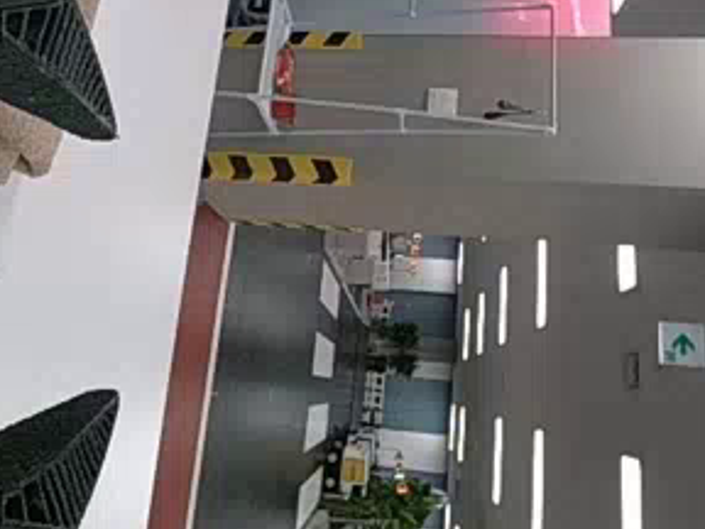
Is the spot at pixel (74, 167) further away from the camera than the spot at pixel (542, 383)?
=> Nope.
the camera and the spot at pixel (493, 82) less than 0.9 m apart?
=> Nope.
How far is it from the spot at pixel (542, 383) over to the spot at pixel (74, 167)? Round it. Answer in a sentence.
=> The actual distance between the spot at pixel (542, 383) and the spot at pixel (74, 167) is close to 6.4 m.
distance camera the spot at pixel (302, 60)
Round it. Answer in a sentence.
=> Seen from the camera, the spot at pixel (302, 60) lies at a depth of 2.4 m.
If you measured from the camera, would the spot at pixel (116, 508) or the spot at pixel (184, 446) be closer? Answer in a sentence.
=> From the camera's viewpoint, the closer of the spot at pixel (116, 508) and the spot at pixel (184, 446) is the spot at pixel (116, 508).
